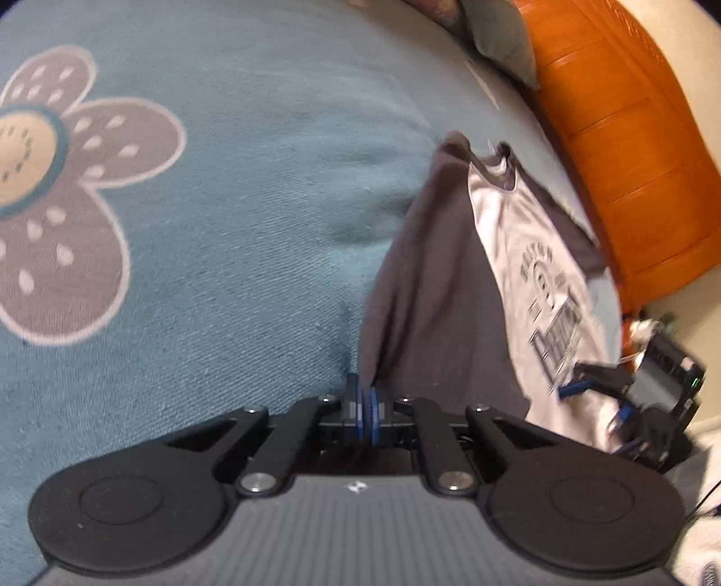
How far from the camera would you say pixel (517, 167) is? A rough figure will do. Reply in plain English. 434 mm, roughly.
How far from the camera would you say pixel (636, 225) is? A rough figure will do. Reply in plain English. 818 mm, roughly.
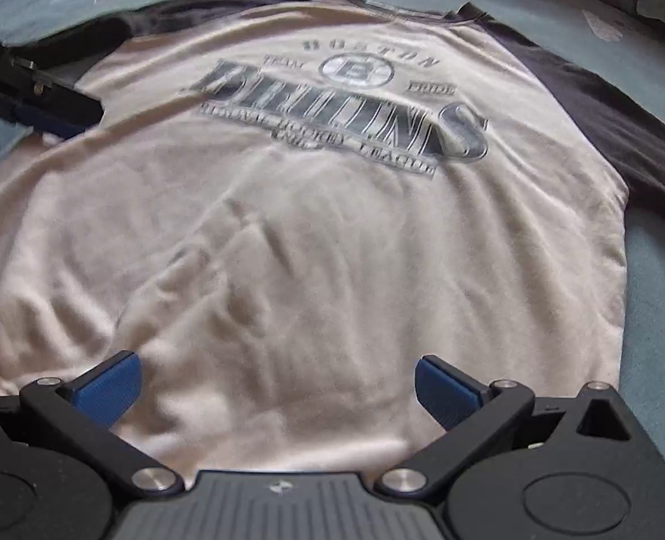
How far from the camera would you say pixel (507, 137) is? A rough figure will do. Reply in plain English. 273 mm, roughly.
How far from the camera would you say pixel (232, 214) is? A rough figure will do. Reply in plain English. 221 mm, roughly.
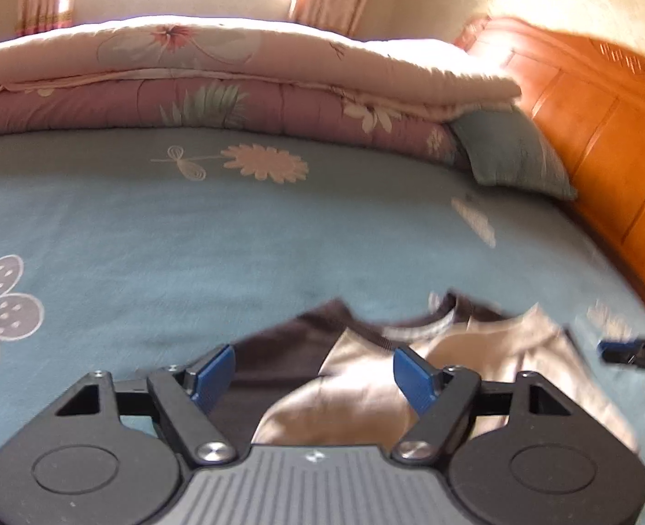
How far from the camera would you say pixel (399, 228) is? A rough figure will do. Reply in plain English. 499 mm, roughly.
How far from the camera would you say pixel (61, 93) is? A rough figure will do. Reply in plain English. 453 mm, roughly.
